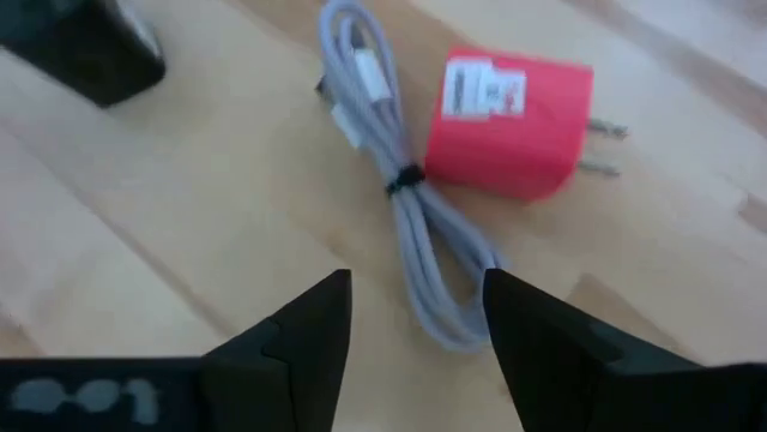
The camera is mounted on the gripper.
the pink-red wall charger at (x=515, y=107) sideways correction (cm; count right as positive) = +2.2
